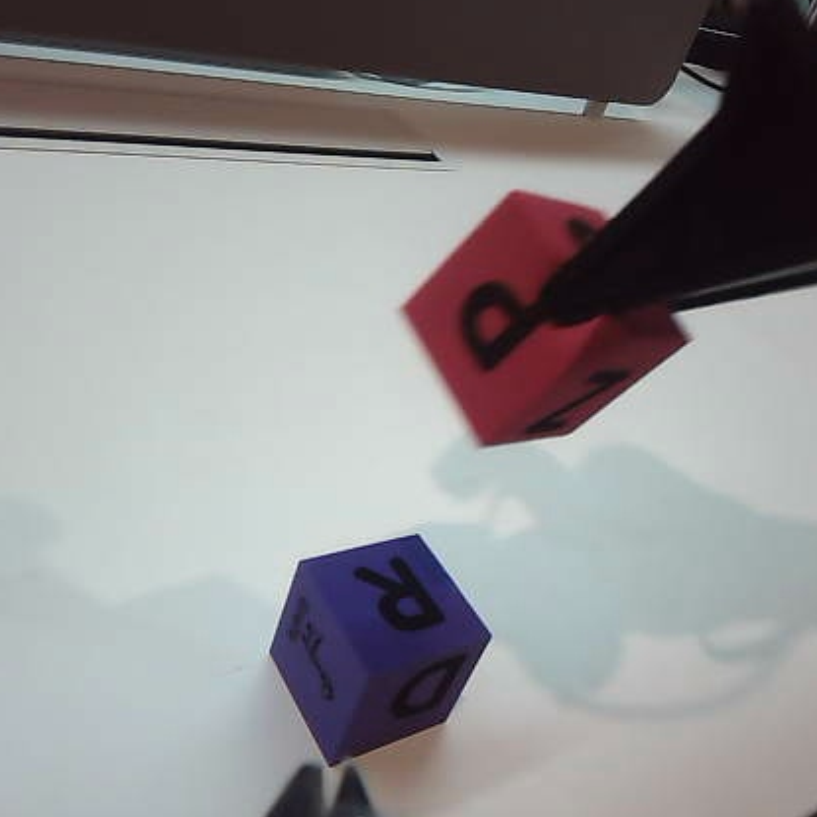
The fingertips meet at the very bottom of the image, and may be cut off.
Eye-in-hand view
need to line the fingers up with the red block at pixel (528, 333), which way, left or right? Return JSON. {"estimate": "right"}
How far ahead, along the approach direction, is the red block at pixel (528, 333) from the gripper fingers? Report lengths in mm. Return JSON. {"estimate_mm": 169}
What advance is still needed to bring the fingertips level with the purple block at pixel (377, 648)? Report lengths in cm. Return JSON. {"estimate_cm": 15.5}
